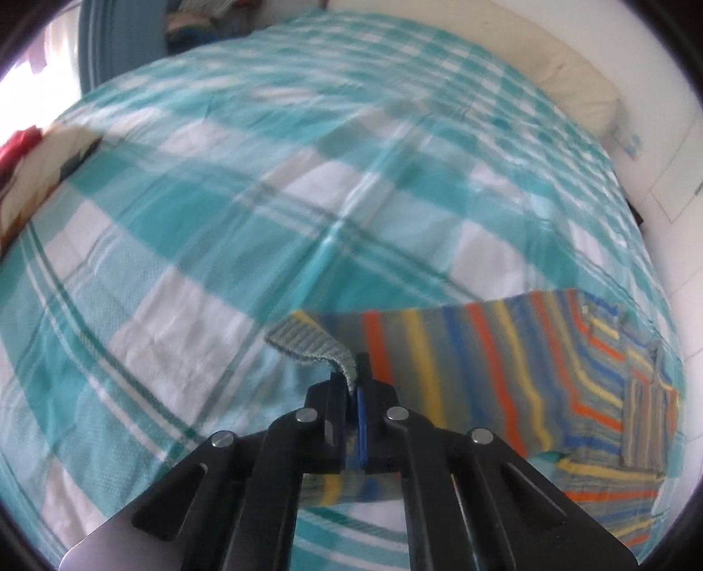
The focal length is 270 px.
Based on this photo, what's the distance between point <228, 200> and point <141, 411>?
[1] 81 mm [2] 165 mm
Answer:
2
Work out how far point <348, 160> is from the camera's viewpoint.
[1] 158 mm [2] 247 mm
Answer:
2
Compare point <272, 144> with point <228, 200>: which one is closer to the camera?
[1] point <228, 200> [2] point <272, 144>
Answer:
1
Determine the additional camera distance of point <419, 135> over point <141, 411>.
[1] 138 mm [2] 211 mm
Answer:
2
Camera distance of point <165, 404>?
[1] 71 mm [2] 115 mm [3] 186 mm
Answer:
2
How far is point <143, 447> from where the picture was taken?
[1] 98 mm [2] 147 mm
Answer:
1
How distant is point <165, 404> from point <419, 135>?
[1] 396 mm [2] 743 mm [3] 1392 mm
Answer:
1
